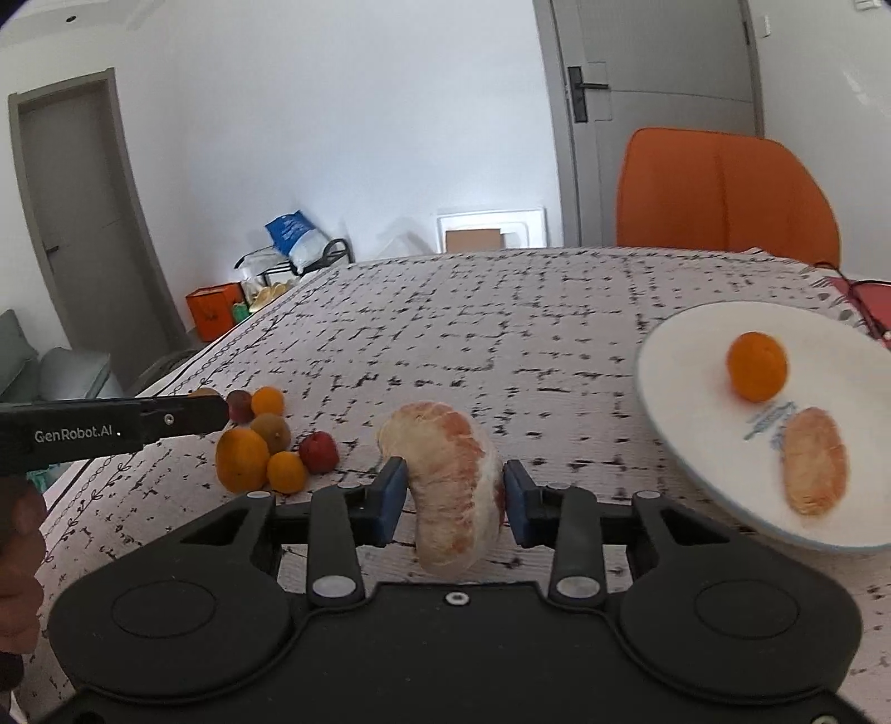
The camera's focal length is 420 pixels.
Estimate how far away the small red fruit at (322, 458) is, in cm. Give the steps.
Real size: about 2.4 cm
Opposite edges: (309, 435), (330, 472)
Size in the image = sqrt((330 - 309)^2 + (472 - 435)^2) = 43 px
Depth = focal length * real size / size in the image = 420 * 2.4 / 43 = 23.4 cm
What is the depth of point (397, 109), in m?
1.51
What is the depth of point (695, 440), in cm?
18.9
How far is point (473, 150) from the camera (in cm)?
154.7
